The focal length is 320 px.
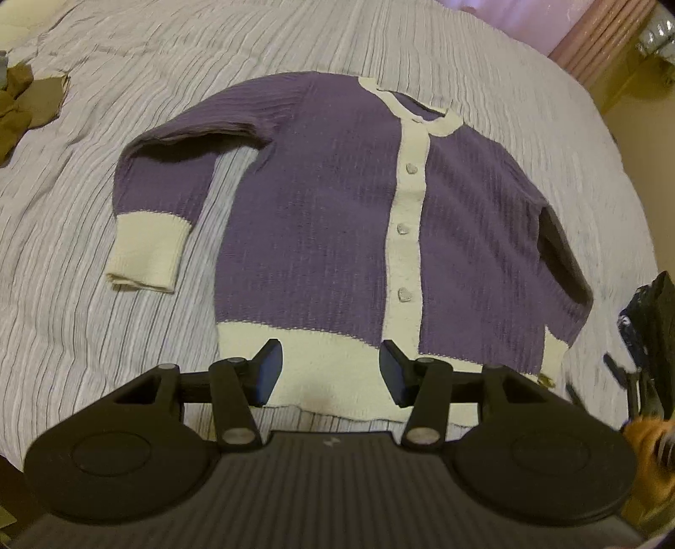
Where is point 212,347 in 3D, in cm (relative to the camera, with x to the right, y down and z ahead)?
(-9.1, 5.4, 22.2)

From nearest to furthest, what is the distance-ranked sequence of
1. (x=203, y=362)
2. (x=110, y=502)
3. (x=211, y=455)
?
(x=110, y=502), (x=211, y=455), (x=203, y=362)

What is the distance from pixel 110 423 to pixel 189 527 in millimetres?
36

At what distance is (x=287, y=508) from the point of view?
43mm

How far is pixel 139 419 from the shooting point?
0.060 m

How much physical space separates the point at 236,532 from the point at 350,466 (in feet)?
0.086

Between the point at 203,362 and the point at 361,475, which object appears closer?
the point at 361,475

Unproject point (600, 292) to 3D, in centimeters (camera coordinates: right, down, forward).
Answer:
(41.2, 2.4, 35.3)

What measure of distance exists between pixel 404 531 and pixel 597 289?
19.75 inches

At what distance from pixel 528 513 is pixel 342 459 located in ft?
0.127

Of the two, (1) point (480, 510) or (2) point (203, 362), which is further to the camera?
(2) point (203, 362)

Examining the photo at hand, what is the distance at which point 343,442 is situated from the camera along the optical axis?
0.062m

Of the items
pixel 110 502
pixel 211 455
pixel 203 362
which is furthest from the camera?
pixel 203 362

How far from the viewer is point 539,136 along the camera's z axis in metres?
0.449

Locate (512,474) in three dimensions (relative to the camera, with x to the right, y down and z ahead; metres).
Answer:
(0.035, 0.038, 0.045)

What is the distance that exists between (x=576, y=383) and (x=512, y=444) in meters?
0.363

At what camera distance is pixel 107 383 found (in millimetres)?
192

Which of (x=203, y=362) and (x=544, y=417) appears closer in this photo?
(x=544, y=417)

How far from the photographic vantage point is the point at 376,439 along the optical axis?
0.062 meters

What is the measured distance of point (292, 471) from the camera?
0.173ft

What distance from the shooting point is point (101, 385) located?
0.190m

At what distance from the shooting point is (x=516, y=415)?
0.204 feet

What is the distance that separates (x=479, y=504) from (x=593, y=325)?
17.39 inches
